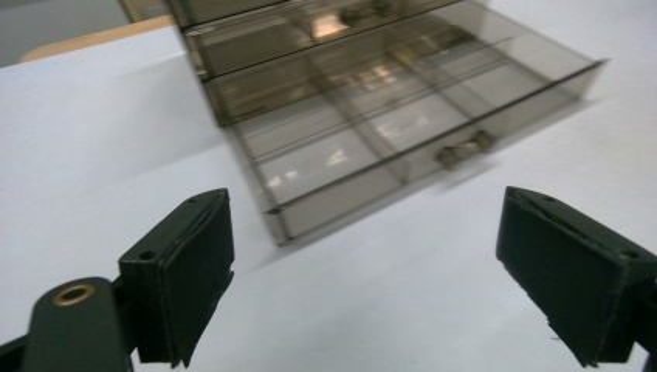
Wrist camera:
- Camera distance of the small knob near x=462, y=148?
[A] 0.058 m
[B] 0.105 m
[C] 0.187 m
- [C] 0.187 m
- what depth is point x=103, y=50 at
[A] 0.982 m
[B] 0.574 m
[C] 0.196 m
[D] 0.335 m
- [D] 0.335 m
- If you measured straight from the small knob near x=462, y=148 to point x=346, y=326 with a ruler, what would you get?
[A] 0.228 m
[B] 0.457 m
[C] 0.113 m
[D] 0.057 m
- [C] 0.113 m
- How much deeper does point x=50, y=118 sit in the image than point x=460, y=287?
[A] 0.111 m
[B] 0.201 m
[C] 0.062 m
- [A] 0.111 m
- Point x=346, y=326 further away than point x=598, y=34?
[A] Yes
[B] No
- [B] No
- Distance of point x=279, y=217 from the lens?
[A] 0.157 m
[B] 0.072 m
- [A] 0.157 m
